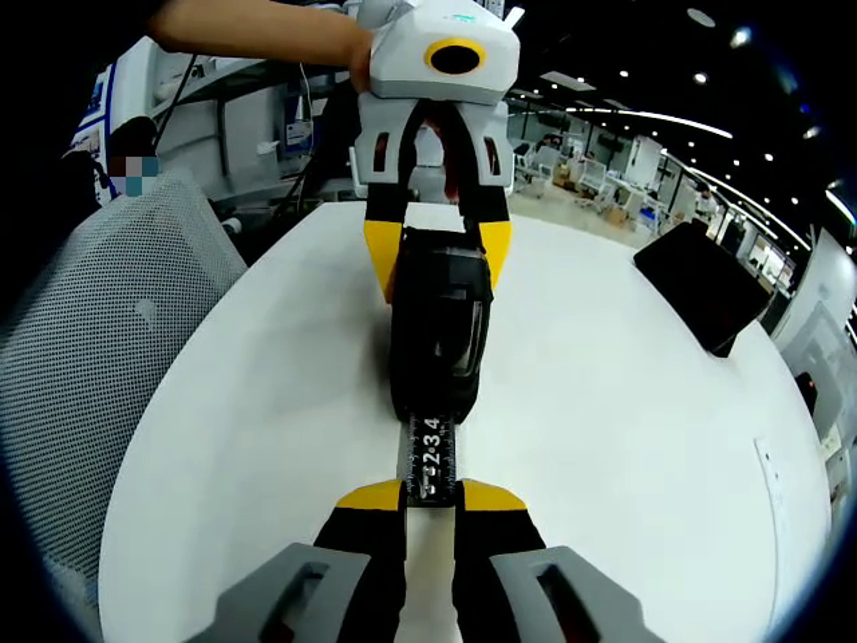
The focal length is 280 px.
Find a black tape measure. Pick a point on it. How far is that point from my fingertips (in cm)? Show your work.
Where the fingertips would meet: at (440, 469), depth ≈ 12.5 cm
Black tape measure: at (430, 481), depth ≈ 11.8 cm
Forward = object depth − fingertip depth = 11.8 − 12.5 = -0.7 cm
Right of the fingertips ≈ -0.5 cm
Down from the fingertips ≈ 0.2 cm
Straight-line distance = √(forward² + right² + down²) = √((-0.7)² + (-0.5)² + 0.2²) = 0.9 cm
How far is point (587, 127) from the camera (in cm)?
355.4
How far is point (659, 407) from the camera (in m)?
0.174
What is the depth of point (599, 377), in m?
0.194
